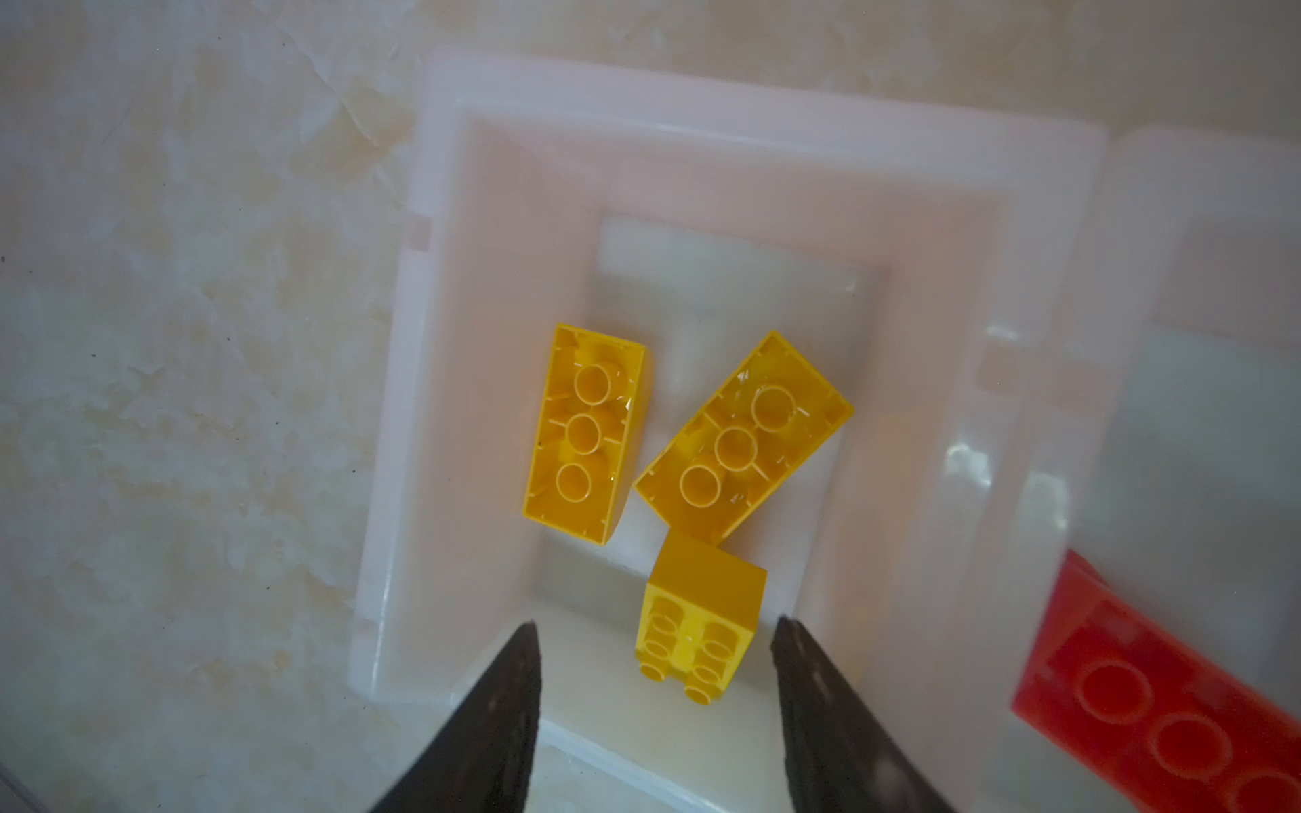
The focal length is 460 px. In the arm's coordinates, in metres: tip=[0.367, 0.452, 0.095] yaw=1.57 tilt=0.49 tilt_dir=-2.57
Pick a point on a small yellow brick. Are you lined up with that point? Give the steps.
Small yellow brick: at (696, 628)
Spot straight below the gripper: (688, 566)
Gap right in the image ≈ 0.002 m
Gap up in the image ≈ -0.016 m
Image right, in the arm's axes = (cos(yaw), sin(yaw)) = (cos(1.57), sin(1.57)) = (0.001, 1.000)
Image up, in the arm's axes = (-sin(yaw), cos(yaw)) = (-1.000, 0.001)
Move = gap right × image right + gap up × image up = 0.002 × (0.001, 1.000) + (-0.016) × (-1.000, 0.001) = (0.016, 0.002) m
Target = tip + move = (0.367, 0.452) + (0.016, 0.002) = (0.383, 0.454) m
Distance to move = √(0.016² + 0.002²) = 0.016 m
Lined up (within 0.02 m)? 0.016 < 0.02, so yes
